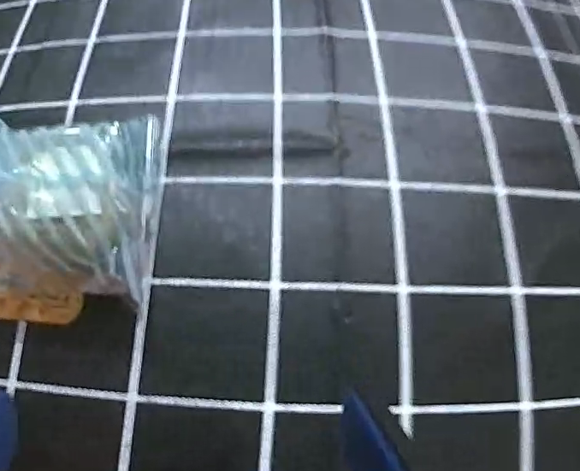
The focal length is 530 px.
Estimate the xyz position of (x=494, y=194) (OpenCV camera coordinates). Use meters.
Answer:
(0.091, -0.018, 0.219)

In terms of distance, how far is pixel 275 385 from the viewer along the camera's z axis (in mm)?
182

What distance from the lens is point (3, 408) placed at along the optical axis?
94 millimetres

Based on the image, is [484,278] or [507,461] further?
[484,278]

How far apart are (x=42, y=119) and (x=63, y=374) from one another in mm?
128

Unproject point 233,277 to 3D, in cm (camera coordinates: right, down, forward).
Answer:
(-2.2, 1.6, 19.9)

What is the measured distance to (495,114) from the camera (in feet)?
0.785

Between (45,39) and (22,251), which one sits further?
(45,39)

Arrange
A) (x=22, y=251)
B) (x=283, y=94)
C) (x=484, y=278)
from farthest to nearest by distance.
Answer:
(x=283, y=94)
(x=484, y=278)
(x=22, y=251)

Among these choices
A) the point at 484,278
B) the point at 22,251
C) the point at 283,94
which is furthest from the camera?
the point at 283,94

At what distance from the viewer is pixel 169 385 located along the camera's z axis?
180 millimetres

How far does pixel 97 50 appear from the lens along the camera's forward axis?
252 millimetres

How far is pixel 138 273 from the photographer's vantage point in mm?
177

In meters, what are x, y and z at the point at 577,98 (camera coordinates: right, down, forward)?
(0.160, -0.073, 0.248)

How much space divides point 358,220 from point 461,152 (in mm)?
62

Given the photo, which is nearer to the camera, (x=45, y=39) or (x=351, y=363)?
(x=351, y=363)

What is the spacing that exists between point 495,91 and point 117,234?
0.642ft

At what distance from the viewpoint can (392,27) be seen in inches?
10.34

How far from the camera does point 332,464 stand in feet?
0.558

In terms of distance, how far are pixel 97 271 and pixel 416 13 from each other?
0.217 m

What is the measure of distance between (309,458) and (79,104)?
0.191 metres

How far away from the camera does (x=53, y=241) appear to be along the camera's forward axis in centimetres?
16.7

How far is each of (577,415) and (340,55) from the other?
19.5cm
